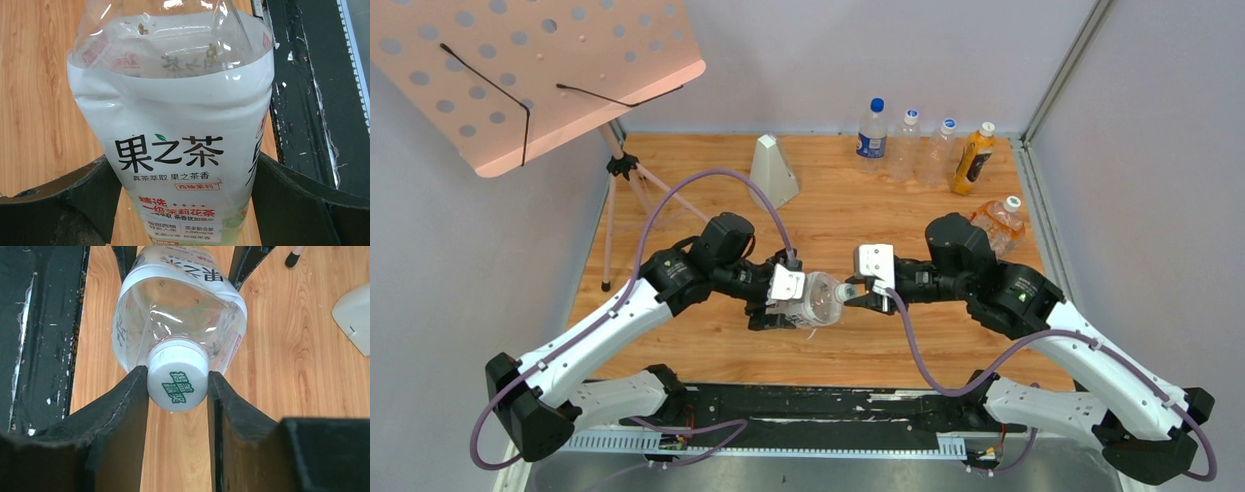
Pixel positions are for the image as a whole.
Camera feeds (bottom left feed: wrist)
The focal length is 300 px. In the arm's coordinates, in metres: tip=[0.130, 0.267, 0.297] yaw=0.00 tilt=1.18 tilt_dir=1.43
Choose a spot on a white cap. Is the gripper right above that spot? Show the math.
White cap: pixel (177, 383)
Going straight down, the gripper lands at: (177, 375)
Error right in the picture ~ -0.002 m
Error up in the picture ~ -0.005 m
Picture right, in the arm's axes = (cos(yaw), sin(yaw)) = (cos(0.00), sin(0.00)) = (1.000, 0.000)
Picture up, in the arm's axes = (-sin(yaw), cos(yaw)) = (0.000, 1.000)
Move = error right * picture right + error up * picture up = -0.002 * (1.000, 0.000) + (-0.005) * (0.000, 1.000) = (-0.002, -0.005) m
New position = tip + move = (0.130, 0.267) + (-0.002, -0.005) = (0.128, 0.262) m
Distance to move = sqrt((-0.002)**2 + (-0.005)**2) = 0.005 m
Lined up (within 0.02 m)? 0.005 < 0.02, so yes
